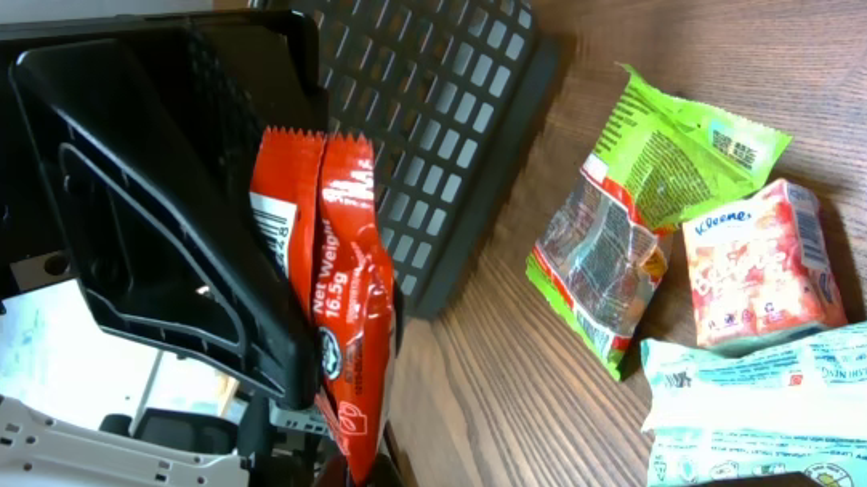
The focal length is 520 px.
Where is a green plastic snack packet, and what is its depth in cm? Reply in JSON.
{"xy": [683, 157], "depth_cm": 27.8}
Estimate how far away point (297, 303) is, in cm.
8.2
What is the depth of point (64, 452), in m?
0.356
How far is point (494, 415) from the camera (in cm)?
42.2
